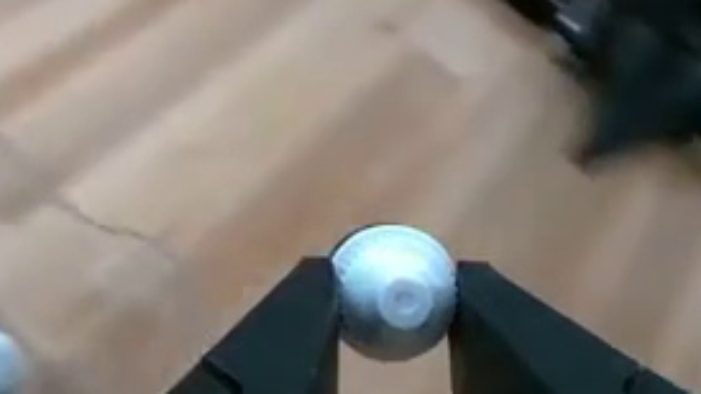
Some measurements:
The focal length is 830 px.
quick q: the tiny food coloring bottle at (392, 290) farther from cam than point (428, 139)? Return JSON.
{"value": false}

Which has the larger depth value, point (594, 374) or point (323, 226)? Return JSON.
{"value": "point (323, 226)"}

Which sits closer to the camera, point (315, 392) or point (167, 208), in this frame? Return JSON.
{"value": "point (315, 392)"}

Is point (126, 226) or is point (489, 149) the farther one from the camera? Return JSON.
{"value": "point (489, 149)"}

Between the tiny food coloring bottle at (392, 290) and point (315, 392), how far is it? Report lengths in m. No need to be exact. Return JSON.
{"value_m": 0.03}

